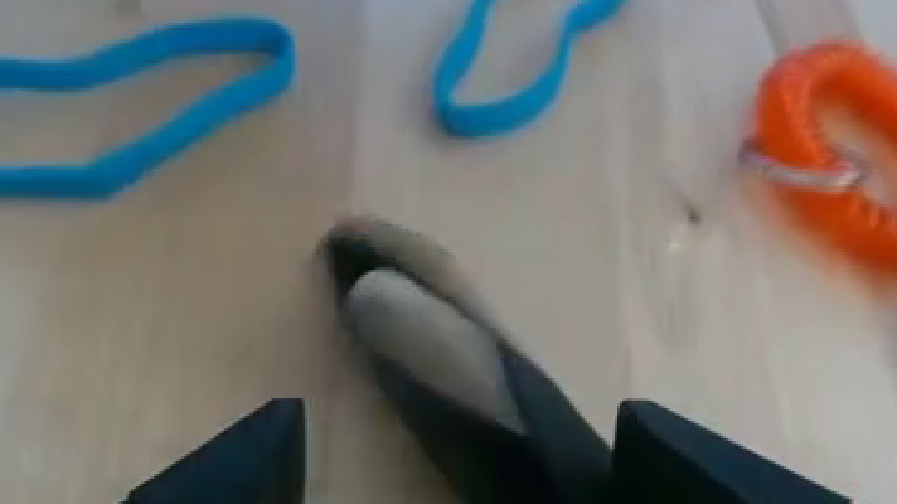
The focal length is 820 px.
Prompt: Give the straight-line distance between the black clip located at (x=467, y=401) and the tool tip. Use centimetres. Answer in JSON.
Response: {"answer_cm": 0.7}

